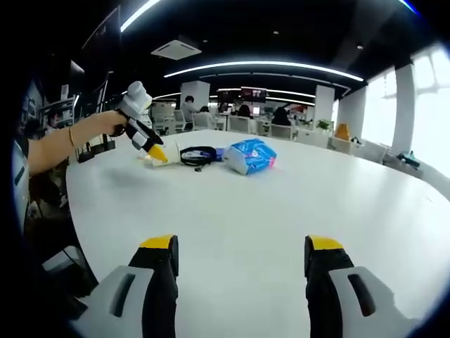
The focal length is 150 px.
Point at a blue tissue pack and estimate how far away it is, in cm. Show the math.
Position in the image: (249, 156)
Edges: (244, 140), (255, 172)
Apparent size = sqrt((255 - 244)^2 + (172 - 140)^2) = 34 px
Real size ≈ 9.9 cm
Distance from the camera = focal length * real size / apparent size = 150 * 9.9 / 34 = 43.7 cm
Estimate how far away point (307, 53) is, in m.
2.730
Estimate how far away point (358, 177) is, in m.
0.452
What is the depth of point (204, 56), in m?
3.492
